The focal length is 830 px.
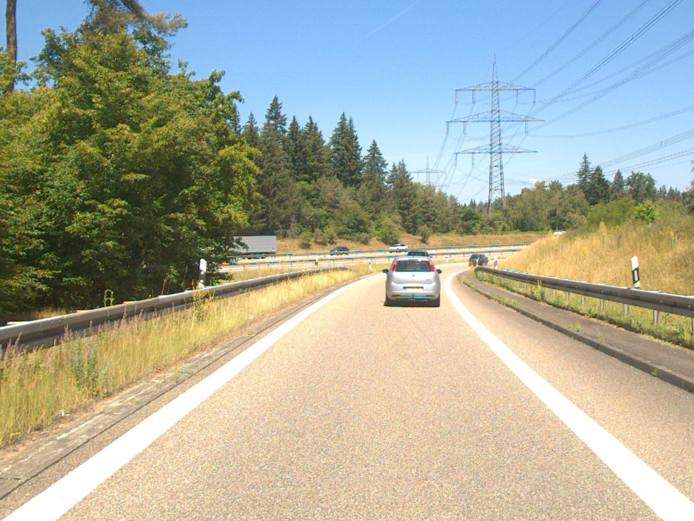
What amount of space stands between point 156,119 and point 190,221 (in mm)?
5640

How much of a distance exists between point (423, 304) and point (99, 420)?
19.2 metres

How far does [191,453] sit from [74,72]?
1895 cm

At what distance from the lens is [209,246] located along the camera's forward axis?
29.2 m

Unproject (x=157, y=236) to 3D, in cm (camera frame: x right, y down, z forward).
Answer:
(-539, -66, 2404)

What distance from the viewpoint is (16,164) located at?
15867 mm

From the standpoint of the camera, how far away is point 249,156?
95.0ft

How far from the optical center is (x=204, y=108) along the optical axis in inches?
1154

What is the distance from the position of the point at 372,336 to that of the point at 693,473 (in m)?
10.2

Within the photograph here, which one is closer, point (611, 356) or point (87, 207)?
point (611, 356)

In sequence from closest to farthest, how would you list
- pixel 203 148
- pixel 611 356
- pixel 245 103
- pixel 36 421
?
pixel 36 421
pixel 611 356
pixel 203 148
pixel 245 103

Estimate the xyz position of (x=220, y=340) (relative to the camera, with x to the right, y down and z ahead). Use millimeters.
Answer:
(-2153, 1301, 14363)

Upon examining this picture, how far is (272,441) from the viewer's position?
693 cm

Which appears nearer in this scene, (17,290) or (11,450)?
(11,450)

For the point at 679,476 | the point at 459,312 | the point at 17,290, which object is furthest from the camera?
the point at 459,312

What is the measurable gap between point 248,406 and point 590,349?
7299mm

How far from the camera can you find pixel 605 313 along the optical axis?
58.6 ft

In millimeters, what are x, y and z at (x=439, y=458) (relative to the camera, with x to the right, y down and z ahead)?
(715, 1460, 6414)

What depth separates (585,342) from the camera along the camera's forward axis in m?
14.9

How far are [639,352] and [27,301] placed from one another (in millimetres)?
13551

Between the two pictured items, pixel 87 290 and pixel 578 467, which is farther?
pixel 87 290

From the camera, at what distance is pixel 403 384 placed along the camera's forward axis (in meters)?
9.99

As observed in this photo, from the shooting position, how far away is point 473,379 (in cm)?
1045
